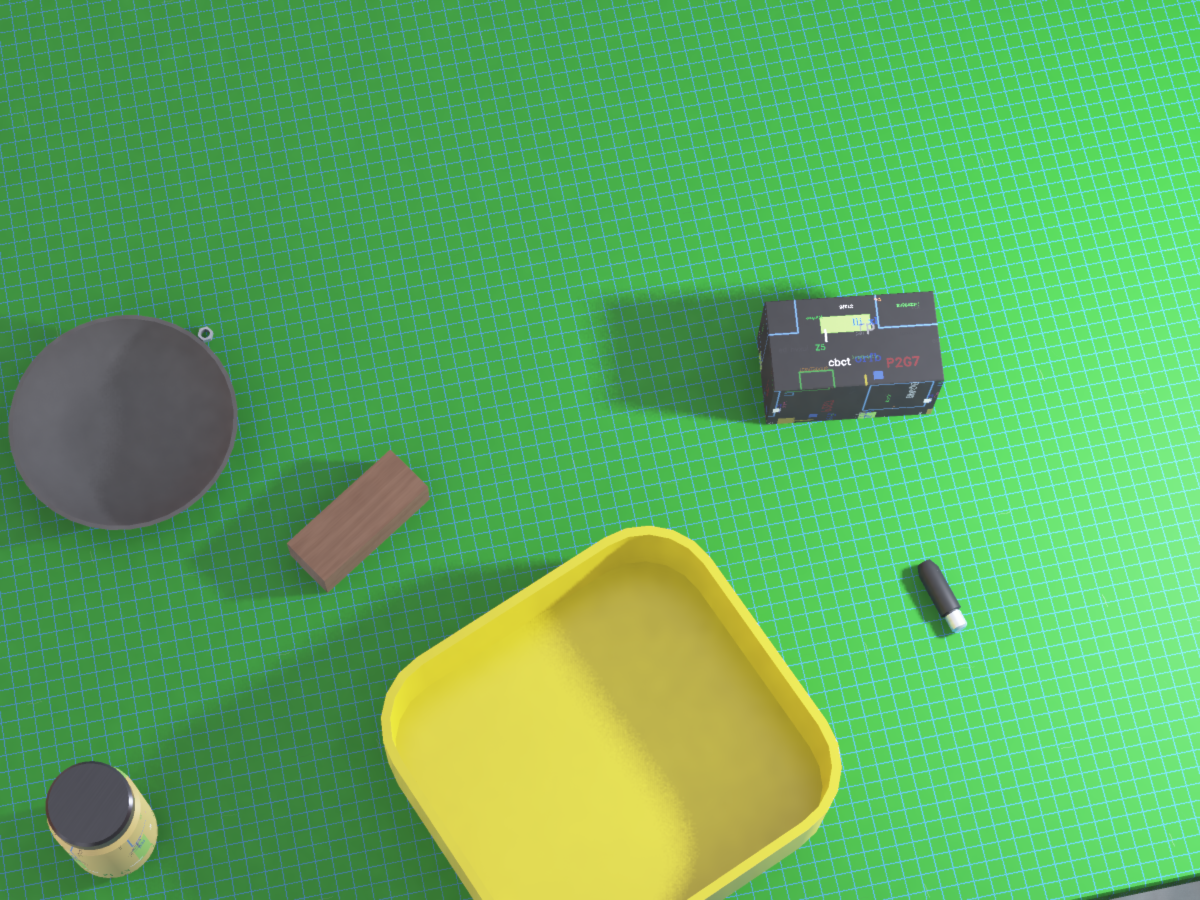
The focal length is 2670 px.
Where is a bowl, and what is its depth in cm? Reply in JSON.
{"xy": [123, 422], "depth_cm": 188.9}
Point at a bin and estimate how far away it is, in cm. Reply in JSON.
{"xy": [612, 735], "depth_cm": 182.4}
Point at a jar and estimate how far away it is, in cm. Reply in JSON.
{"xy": [101, 819], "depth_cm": 169.4}
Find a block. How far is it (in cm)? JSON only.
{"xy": [358, 521], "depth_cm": 184.3}
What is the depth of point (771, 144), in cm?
197.5
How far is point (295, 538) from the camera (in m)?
1.84
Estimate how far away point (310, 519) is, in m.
1.87
